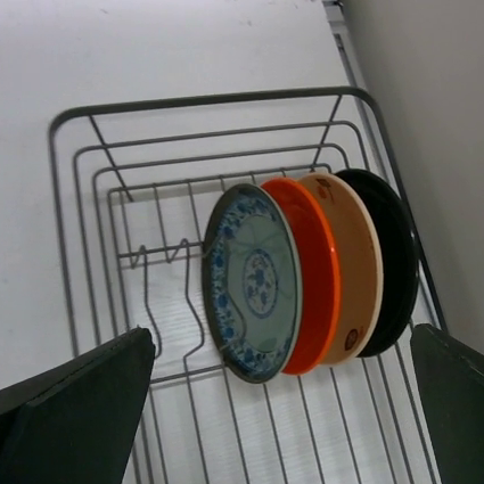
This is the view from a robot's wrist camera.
If the goal is to get the rack at column 319, row 458 nearer the photo's vertical midline, should I tap its left or right side?
[a] left [b] right
[b]
If the rack at column 319, row 458 were slid sideways to the farther side edge of the photo, which edge would it reach, left or right?
[a] left [b] right
[a]
